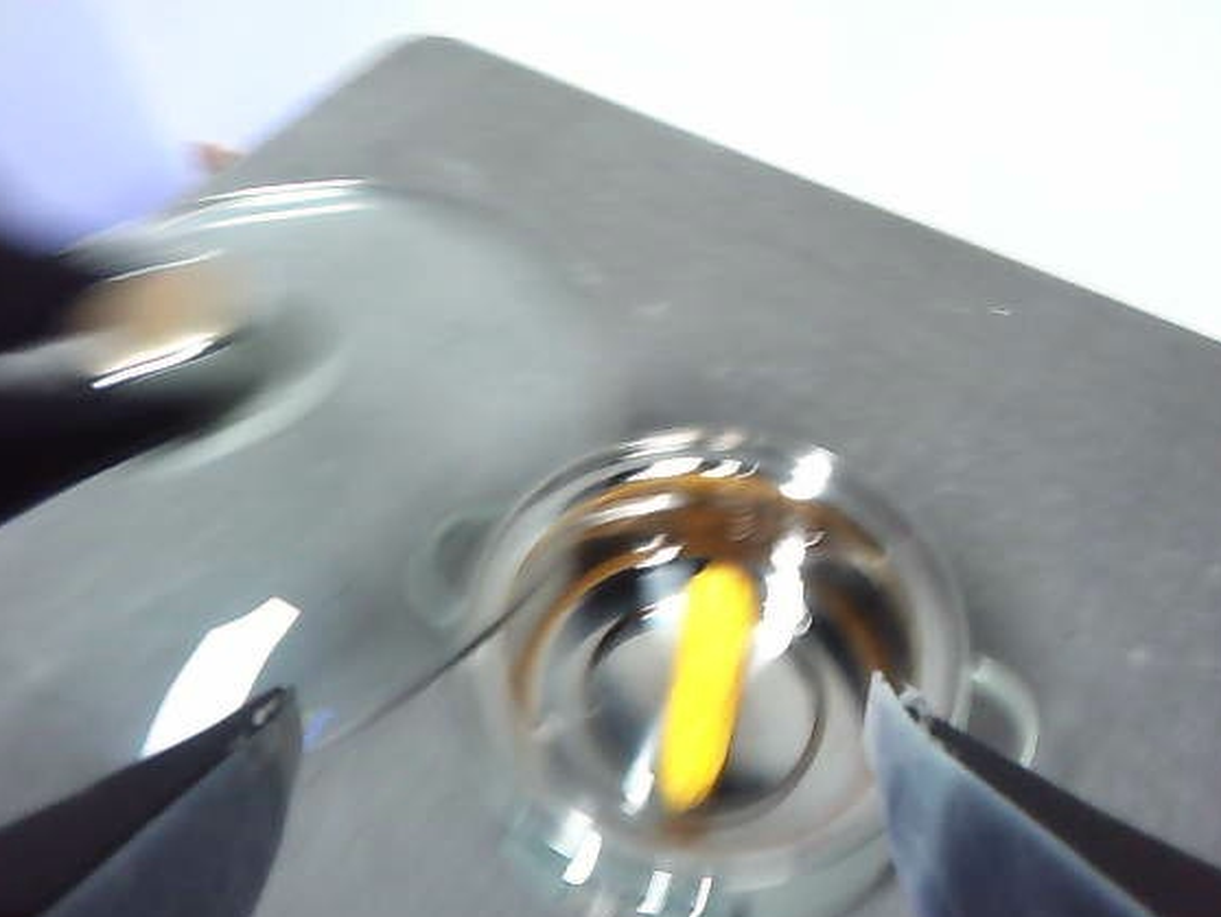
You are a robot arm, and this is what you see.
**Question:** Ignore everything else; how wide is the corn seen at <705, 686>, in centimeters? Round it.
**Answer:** 4 cm

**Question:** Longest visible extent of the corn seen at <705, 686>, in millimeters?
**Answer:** 138 mm

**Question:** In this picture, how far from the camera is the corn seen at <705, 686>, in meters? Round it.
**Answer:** 0.50 m

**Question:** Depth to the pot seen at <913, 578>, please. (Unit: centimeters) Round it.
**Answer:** 47 cm

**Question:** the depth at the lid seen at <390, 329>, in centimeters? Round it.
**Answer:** 77 cm

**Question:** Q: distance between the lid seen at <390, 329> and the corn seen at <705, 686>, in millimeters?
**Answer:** 420 mm

